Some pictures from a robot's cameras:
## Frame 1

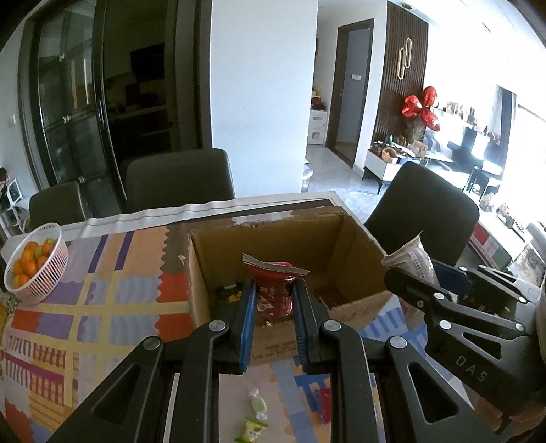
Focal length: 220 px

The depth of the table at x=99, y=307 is 1.0 feet.
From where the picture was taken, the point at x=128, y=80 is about 7.1 feet away.
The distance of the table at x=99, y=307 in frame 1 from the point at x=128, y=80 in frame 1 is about 11.2 feet.
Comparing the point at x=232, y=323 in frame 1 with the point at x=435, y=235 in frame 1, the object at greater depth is the point at x=435, y=235 in frame 1.
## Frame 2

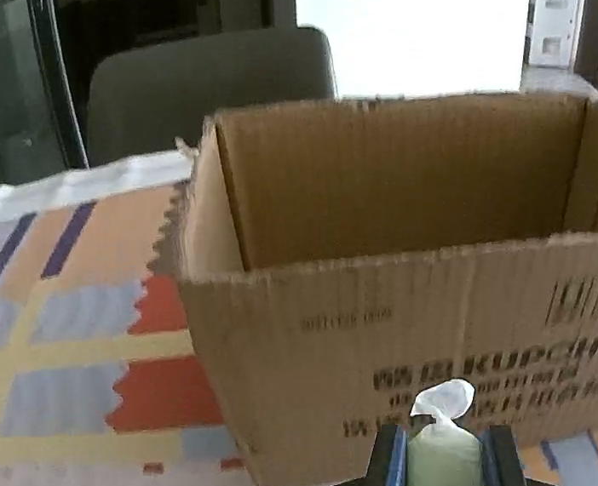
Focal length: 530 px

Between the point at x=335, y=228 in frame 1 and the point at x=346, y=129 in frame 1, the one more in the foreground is the point at x=335, y=228 in frame 1.
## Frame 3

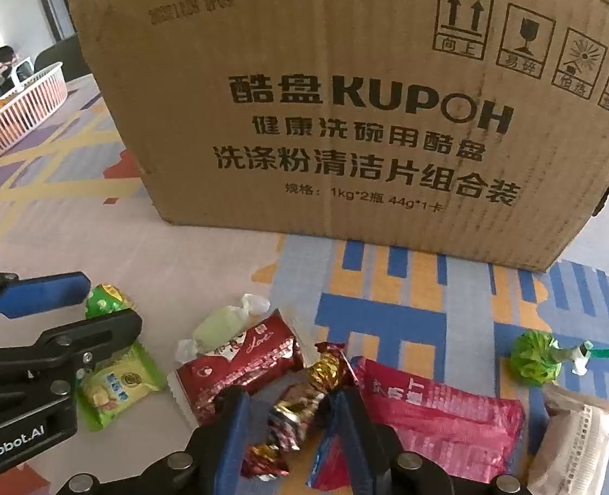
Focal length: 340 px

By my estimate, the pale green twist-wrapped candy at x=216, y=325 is 0.5 feet from the camera.
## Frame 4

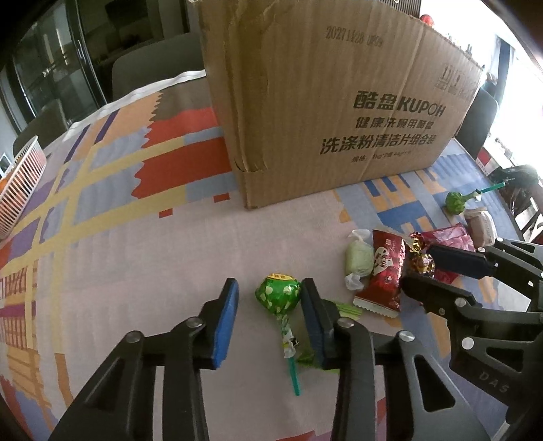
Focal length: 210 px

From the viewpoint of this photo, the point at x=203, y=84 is 1.0 feet away.
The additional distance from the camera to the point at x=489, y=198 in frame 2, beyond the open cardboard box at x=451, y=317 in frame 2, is 0.4 feet.
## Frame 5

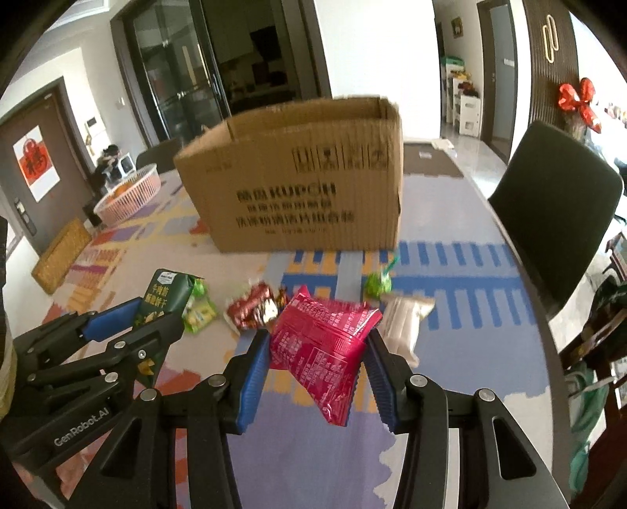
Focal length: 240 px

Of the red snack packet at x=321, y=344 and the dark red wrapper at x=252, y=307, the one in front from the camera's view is the red snack packet.
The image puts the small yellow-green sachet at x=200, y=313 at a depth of 0.8 feet.
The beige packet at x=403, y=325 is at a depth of 0.6 feet.
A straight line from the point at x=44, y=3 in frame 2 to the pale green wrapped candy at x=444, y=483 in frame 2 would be 5.3 feet long.
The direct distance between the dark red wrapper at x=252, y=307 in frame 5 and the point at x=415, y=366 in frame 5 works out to 0.5 feet.
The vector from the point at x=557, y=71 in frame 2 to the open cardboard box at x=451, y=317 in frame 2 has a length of 11.6 feet.
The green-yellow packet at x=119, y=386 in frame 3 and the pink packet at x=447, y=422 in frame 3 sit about 0.4 feet from each other.
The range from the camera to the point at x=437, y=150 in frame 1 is 8.5 feet.
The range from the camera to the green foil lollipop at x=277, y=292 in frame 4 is 0.3 feet.
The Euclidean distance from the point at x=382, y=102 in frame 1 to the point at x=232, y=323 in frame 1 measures 8.5 feet.
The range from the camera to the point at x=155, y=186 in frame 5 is 1.9 feet.
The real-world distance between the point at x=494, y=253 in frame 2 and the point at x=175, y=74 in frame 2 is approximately 2.1 feet.
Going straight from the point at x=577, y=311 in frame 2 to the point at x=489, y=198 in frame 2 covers 0.5 feet.
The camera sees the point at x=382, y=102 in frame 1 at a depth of 6.3 feet.
